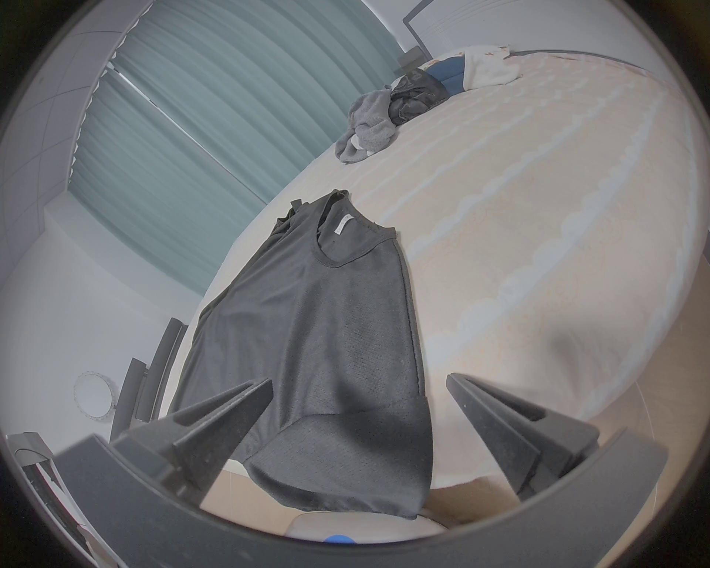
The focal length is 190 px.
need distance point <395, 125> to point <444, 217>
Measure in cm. About 44.0 cm, straight-line.
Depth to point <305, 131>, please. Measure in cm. 119.7 cm from the camera.
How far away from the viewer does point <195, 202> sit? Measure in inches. Close to 53.9 in.
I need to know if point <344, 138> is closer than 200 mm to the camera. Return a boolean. False
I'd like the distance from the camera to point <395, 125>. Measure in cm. 39.9 cm or so.
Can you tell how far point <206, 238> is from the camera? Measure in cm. Maybe 164.0 cm.
